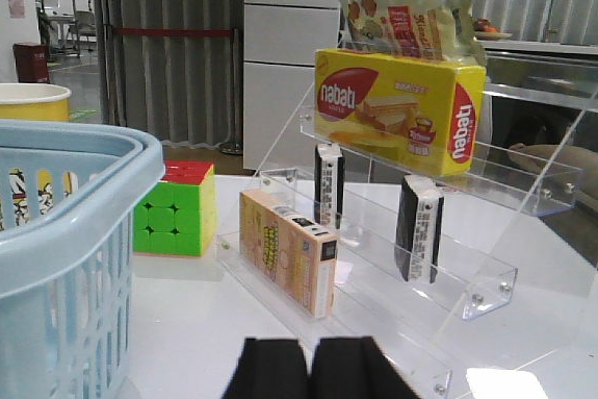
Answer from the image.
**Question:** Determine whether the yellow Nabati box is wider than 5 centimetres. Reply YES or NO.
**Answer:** YES

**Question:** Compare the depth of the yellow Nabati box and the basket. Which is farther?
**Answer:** yellow Nabati box

